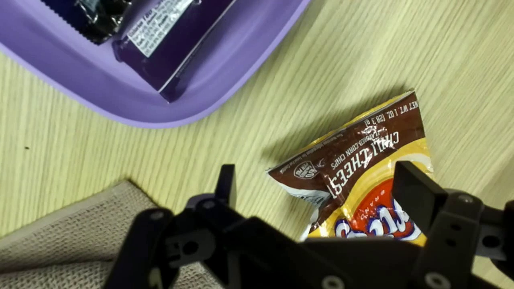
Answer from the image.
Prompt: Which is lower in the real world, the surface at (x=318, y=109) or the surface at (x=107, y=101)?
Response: surface at (x=318, y=109)

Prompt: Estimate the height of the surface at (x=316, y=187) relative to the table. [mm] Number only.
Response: 30

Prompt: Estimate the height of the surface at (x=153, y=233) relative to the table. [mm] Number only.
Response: 131

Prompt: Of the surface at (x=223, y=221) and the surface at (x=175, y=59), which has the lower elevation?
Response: surface at (x=175, y=59)

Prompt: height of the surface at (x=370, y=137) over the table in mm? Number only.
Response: 23

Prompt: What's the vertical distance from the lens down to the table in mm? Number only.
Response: 209

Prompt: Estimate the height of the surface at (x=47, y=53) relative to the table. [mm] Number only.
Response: 15

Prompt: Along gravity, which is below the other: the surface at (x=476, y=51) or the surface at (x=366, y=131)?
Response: surface at (x=476, y=51)

